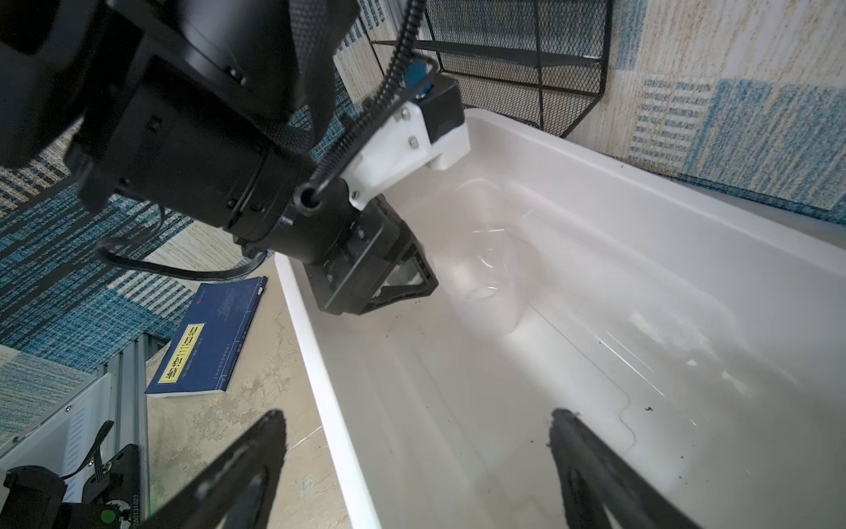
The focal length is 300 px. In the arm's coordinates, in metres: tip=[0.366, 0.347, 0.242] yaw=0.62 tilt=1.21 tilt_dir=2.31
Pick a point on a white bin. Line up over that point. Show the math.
White bin: at (680, 331)
Spot straight below the gripper: (497, 501)
Error right in the picture ≈ 0.152 m
Error up in the picture ≈ 0.079 m
Picture right, in the arm's axes = (cos(yaw), sin(yaw)) = (cos(0.62), sin(0.62)) = (0.814, 0.581)
Picture up, in the arm's axes = (-sin(yaw), cos(yaw)) = (-0.581, 0.814)
Move = error right · picture right + error up · picture up = 0.152 · (0.814, 0.581) + 0.079 · (-0.581, 0.814) = (0.078, 0.153) m
Target = tip + move = (0.366, 0.347) + (0.078, 0.153) = (0.444, 0.500) m
Length of the move = √(0.078² + 0.153²) = 0.172 m
Already lined up (within 0.02 m)? 0.172 ≥ 0.02, so no
